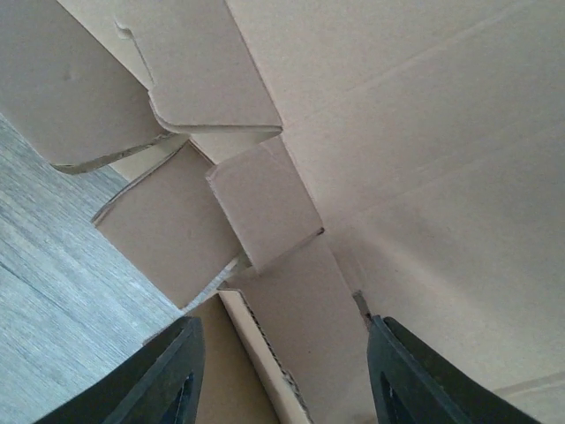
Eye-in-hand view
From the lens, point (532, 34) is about 13.1 centimeters away.
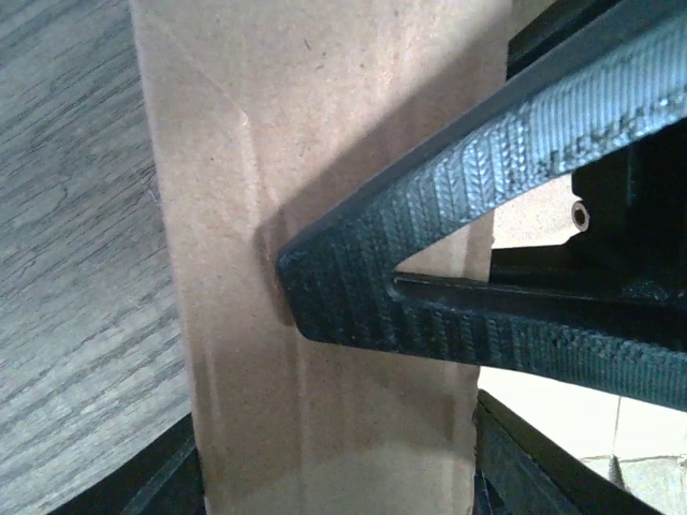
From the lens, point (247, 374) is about 6.7 centimeters away.
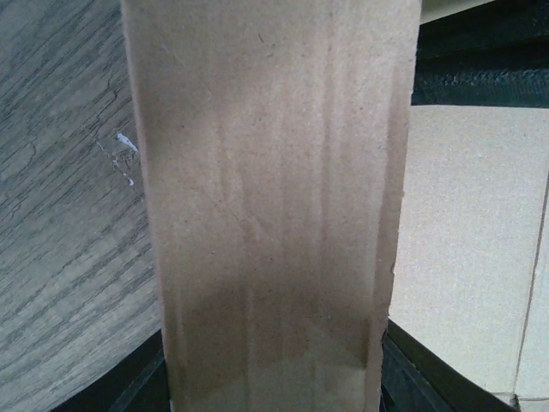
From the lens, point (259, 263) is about 6.5 centimeters away.
